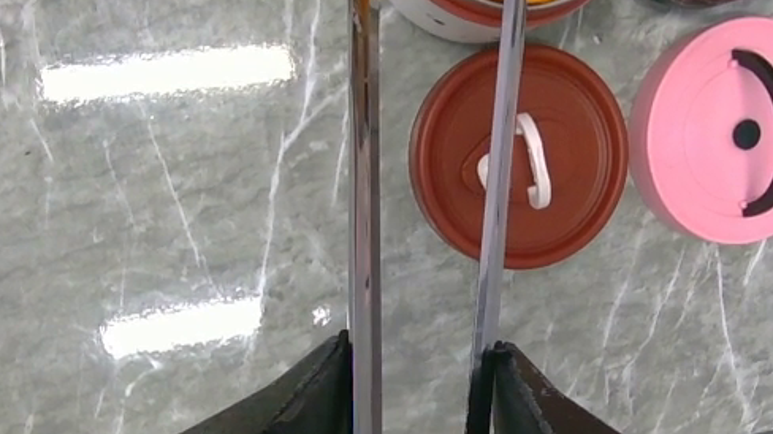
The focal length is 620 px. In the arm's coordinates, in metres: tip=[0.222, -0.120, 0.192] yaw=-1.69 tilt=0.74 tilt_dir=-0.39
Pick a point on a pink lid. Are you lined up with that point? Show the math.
Pink lid: at (735, 130)
Going straight down, the gripper lands at: (355, 250)
Gap right in the picture ~ 0.204 m
Gap up in the picture ~ 0.065 m
Picture right, in the arm's axes = (cos(yaw), sin(yaw)) = (cos(-1.69), sin(-1.69)) = (-0.119, -0.993)
Picture up, in the arm's axes = (-sin(yaw), cos(yaw)) = (0.993, -0.119)
Move = gap right * picture right + gap up * picture up = 0.204 * (-0.119, -0.993) + 0.065 * (0.993, -0.119) = (0.040, -0.210) m
Goal = tip + move = (0.222, -0.120) + (0.040, -0.210) = (0.262, -0.330) m
Distance to move = sqrt(0.040**2 + (-0.210)**2) = 0.214 m
Lined up (within 0.02 m)? 0.214 >= 0.02, so no
